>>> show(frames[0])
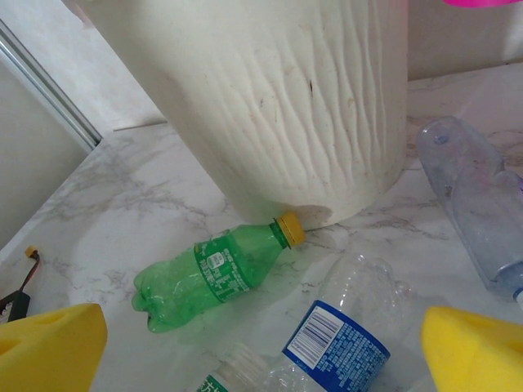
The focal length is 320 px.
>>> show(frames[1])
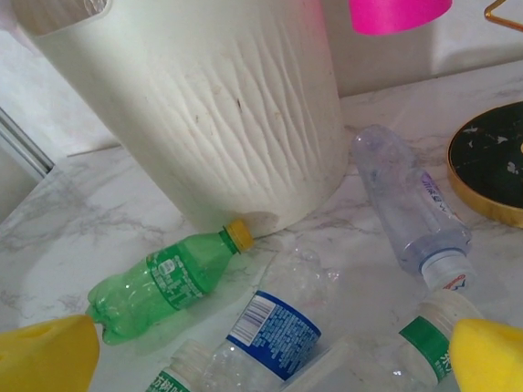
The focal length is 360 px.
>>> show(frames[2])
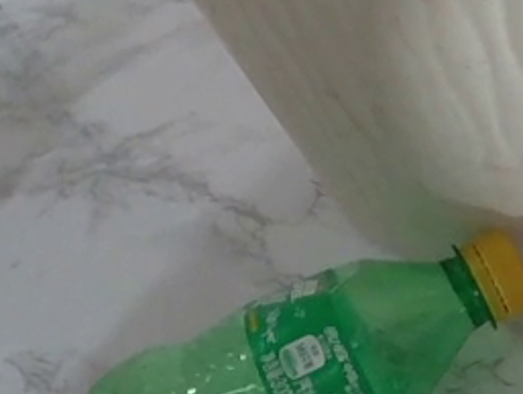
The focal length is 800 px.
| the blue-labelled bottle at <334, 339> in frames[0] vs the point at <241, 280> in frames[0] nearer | blue-labelled bottle at <334, 339> in frames[0] |
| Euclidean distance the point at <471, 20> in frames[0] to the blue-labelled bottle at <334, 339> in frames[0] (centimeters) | 40 |
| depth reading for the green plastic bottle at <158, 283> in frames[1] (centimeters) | 31 |
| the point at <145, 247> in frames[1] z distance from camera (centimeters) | 44 |
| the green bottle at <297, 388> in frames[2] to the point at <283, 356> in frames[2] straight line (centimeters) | 1 |
